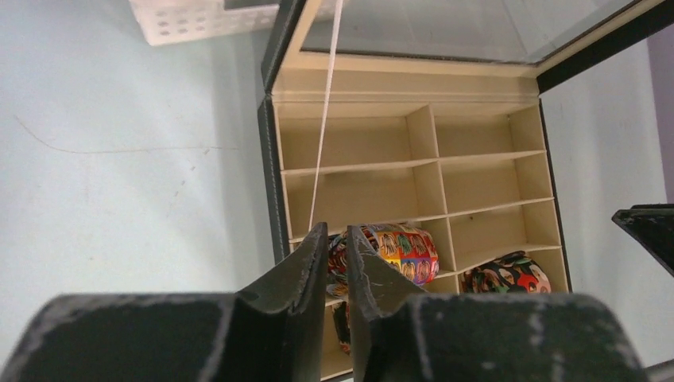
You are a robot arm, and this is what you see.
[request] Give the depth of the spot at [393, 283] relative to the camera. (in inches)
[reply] 3.3 in.
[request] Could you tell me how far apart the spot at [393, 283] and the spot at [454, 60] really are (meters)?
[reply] 0.342 m.
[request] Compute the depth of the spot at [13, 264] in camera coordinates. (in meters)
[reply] 0.252 m.
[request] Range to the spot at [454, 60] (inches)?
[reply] 14.3 in.
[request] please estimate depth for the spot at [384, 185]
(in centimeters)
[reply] 37.7 cm.
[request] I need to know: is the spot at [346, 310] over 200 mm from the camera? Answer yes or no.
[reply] Yes.
